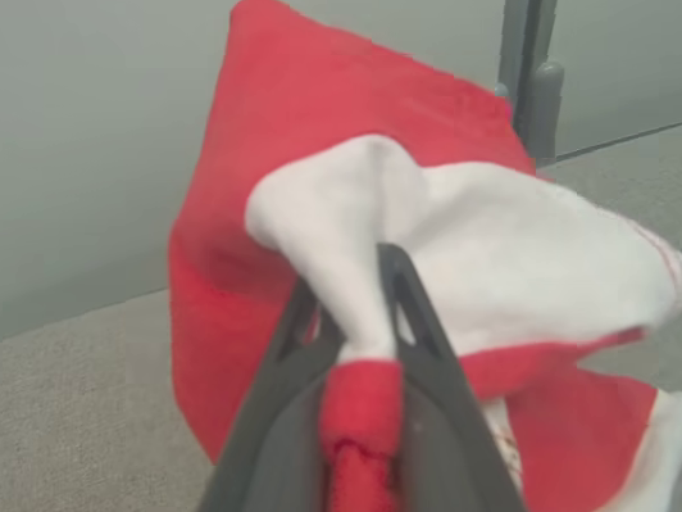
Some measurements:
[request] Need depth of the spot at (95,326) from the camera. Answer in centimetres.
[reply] 40.4 cm
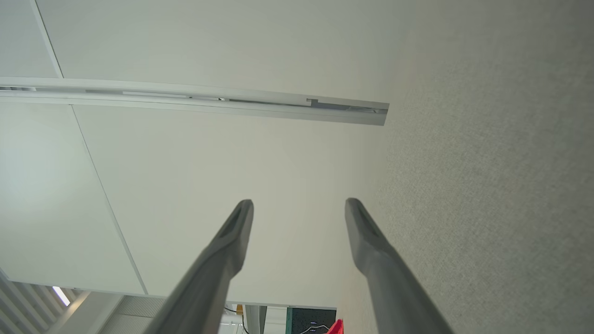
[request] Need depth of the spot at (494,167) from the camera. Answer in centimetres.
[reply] 15.4 cm
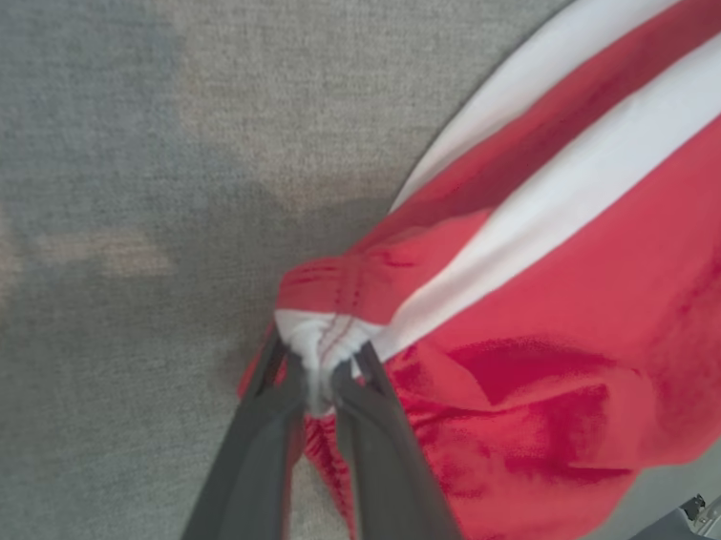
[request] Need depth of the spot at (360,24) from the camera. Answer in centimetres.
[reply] 13.3 cm
